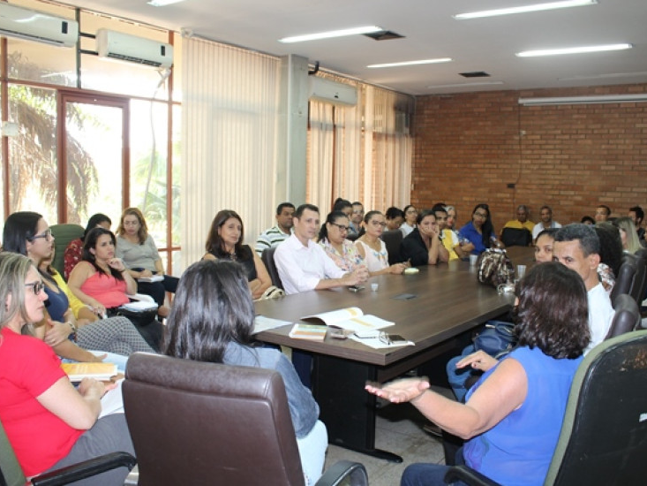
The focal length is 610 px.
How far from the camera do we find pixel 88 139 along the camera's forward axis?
251 inches

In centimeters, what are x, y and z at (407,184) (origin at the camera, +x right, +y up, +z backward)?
(158, 110, -1143)

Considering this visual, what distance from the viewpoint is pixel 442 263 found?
6.07 meters

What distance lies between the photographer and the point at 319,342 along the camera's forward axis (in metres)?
2.82

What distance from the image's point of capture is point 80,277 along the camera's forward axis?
13.6ft

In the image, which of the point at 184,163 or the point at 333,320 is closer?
the point at 333,320

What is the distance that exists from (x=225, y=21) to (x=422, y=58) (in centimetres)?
286

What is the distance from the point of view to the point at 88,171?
6.38 meters

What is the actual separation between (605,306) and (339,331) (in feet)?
4.34

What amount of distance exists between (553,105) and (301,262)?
24.0 ft

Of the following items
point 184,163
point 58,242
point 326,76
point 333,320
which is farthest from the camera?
point 326,76

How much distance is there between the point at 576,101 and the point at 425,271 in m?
6.12

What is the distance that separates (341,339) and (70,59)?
4706 millimetres

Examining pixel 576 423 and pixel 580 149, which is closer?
pixel 576 423

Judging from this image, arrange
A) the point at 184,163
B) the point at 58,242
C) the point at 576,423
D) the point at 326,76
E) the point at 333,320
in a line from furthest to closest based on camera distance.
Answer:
1. the point at 326,76
2. the point at 184,163
3. the point at 58,242
4. the point at 333,320
5. the point at 576,423

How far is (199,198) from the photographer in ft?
23.7

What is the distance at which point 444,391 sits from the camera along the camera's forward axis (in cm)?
446

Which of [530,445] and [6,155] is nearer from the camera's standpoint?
[530,445]

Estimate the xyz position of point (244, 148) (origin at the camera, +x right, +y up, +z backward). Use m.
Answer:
(-1.00, 1.20, -7.79)

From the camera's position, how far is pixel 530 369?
5.87 feet

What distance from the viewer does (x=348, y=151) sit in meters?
9.68

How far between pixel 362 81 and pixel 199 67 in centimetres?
348

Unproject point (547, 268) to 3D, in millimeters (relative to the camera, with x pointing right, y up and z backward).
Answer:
(735, -82, -1991)
